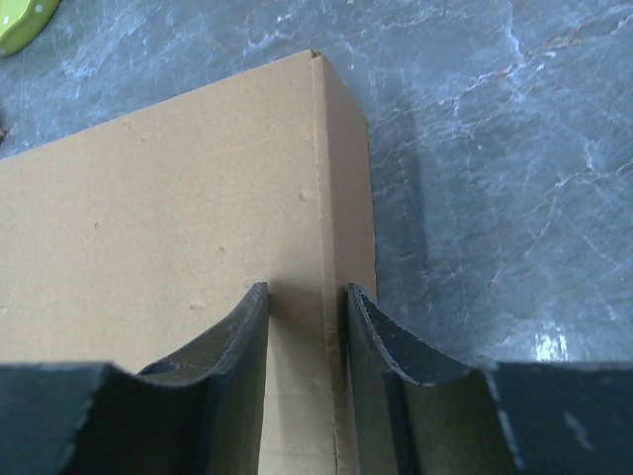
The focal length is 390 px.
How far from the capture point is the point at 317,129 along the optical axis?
0.484 feet

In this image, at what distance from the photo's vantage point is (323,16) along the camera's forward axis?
22.8cm

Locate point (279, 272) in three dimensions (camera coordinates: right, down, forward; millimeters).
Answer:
(-13, 13, 145)

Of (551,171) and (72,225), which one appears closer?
(551,171)

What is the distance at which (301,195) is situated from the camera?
0.480 ft

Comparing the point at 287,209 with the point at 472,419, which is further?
the point at 287,209

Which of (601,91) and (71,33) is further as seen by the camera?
(71,33)

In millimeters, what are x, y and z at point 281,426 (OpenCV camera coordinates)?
(-12, 66, 135)

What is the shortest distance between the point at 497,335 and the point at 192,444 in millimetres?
148

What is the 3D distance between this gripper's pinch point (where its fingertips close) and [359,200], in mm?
52

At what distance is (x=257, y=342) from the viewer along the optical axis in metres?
0.096

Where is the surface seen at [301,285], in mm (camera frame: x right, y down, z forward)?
(-5, 17, 140)

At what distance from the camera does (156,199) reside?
0.577 feet

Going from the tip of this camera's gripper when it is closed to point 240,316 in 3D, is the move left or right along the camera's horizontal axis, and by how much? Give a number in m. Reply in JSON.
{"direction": "left", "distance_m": 0.019}

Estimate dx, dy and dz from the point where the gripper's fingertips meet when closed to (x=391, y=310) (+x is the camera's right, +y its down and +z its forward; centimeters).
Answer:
(3.9, 1.4, 3.8)

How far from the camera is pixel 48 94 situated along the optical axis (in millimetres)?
338

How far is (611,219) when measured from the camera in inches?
6.11

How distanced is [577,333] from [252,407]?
137 millimetres

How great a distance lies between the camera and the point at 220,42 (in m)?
0.261

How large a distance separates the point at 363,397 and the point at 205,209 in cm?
10.6

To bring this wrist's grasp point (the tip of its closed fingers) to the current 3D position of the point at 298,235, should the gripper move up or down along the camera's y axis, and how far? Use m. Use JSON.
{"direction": "up", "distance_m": 0.022}

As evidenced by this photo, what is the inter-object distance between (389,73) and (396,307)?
122mm

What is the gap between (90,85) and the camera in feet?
1.033

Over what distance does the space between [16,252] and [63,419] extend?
238mm

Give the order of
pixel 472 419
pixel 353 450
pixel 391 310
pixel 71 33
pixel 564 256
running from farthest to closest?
pixel 71 33 → pixel 391 310 → pixel 564 256 → pixel 353 450 → pixel 472 419

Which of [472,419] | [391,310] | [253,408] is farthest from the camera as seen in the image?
[391,310]

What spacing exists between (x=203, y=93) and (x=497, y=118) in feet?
0.445
